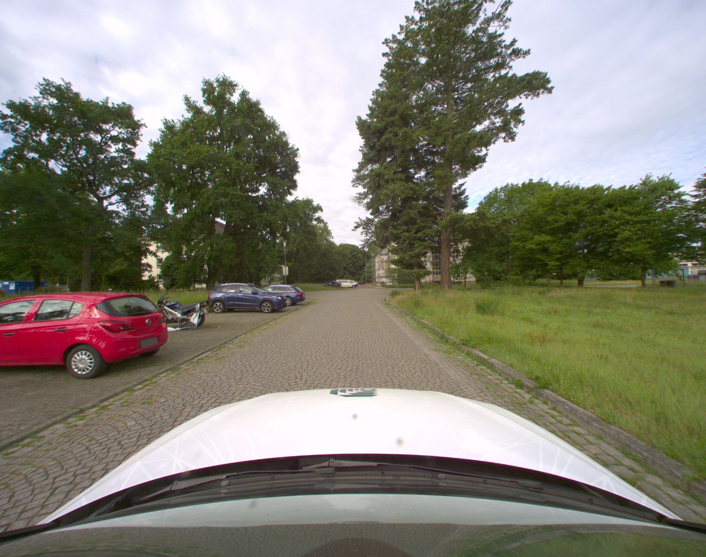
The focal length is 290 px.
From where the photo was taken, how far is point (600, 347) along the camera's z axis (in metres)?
5.71

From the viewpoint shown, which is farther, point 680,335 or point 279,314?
point 279,314

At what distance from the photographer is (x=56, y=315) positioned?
526 cm

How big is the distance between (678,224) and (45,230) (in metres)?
52.0

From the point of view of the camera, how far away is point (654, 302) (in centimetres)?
1336

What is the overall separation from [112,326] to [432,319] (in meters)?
8.58

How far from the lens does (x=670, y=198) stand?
24.0 meters

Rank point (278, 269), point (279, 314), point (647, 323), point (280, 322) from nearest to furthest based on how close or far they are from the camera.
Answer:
point (647, 323), point (280, 322), point (279, 314), point (278, 269)

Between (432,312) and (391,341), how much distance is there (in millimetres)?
4552

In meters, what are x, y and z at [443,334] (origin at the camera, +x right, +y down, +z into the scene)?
(2.57, 1.57, 8.16)

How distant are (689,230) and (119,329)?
1334 inches

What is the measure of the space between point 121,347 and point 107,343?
207 mm

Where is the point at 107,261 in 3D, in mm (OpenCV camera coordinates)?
(-26275, -1806, 30242)

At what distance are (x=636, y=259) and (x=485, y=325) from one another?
31.5 meters

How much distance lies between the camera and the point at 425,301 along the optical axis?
15470 millimetres

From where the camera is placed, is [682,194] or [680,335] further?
[682,194]

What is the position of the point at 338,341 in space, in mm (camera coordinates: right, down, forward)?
(-373, 1586, 7282)

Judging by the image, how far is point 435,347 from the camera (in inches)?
275

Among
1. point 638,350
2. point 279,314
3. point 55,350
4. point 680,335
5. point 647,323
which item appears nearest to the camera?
point 55,350

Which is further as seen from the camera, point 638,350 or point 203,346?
point 203,346

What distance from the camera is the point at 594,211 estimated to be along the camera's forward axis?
31387mm

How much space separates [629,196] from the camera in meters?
25.6

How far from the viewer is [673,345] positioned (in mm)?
5894
